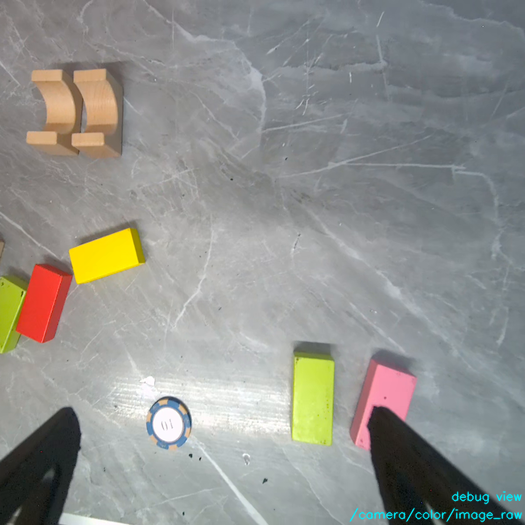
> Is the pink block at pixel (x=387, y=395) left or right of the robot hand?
I'd say right.
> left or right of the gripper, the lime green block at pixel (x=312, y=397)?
right
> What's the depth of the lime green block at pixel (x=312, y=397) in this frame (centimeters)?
Maybe 22 cm.
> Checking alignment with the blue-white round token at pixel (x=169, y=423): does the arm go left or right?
left
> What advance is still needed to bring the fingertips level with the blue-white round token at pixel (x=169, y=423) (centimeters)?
11 cm more.
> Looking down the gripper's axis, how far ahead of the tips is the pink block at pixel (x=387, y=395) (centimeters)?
About 9 cm, forward only.
